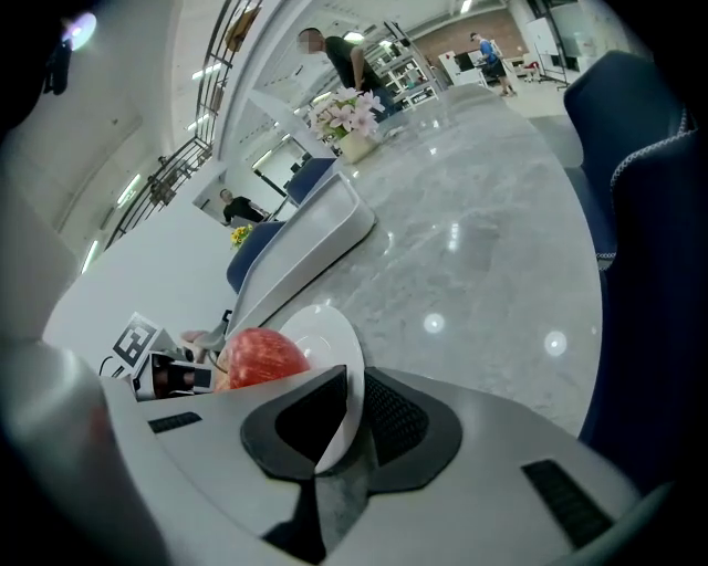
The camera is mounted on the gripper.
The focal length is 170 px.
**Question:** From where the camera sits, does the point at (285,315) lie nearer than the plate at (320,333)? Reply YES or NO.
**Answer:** NO

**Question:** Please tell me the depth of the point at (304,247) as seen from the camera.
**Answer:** ~27.4 cm

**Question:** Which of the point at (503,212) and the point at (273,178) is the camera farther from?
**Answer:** the point at (273,178)

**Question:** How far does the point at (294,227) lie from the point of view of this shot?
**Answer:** ~39.0 cm

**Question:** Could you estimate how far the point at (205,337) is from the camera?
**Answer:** ~115.8 cm

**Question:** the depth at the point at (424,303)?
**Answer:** ~11.0 cm

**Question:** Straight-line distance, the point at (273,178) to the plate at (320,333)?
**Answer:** ~566.5 cm

